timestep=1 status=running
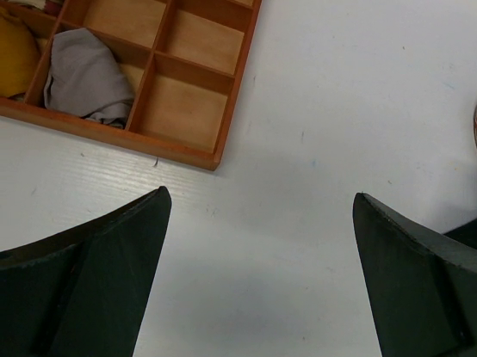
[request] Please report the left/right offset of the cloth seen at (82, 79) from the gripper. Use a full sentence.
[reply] The lateral move that lines the hand up with the cloth seen at (82, 79) is 0.168 meters to the left.
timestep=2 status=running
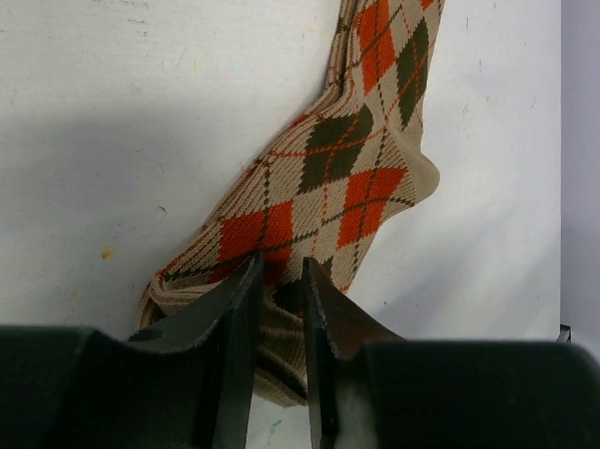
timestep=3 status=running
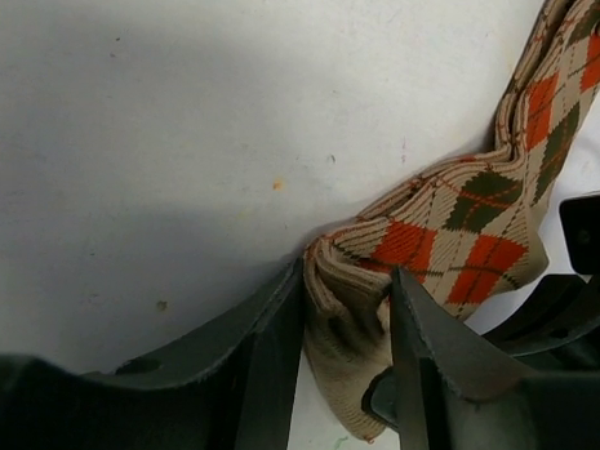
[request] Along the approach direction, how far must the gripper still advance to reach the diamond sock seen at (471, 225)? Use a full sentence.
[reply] Moving straight along its axis, the tool tip reaches the level of the diamond sock seen at (471, 225) after 0.049 meters.
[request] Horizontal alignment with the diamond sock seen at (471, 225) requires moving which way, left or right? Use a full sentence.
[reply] Relative to my fingers, the diamond sock seen at (471, 225) is on my right.
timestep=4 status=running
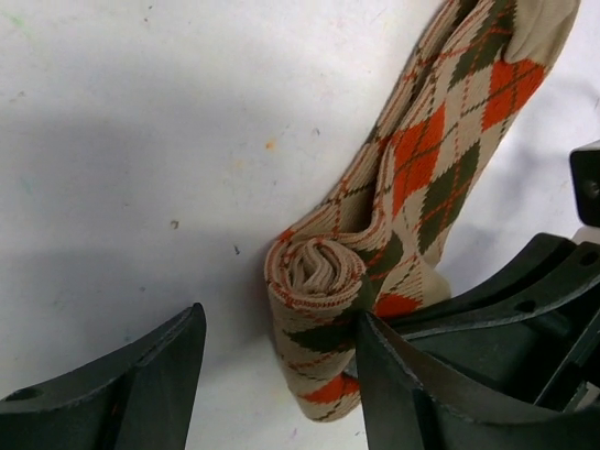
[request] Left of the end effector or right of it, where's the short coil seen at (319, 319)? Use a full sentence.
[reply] For alignment with the short coil seen at (319, 319), the direction of travel is right.
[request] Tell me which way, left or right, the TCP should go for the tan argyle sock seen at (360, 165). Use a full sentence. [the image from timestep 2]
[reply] To reach the tan argyle sock seen at (360, 165), the hand has to go right.
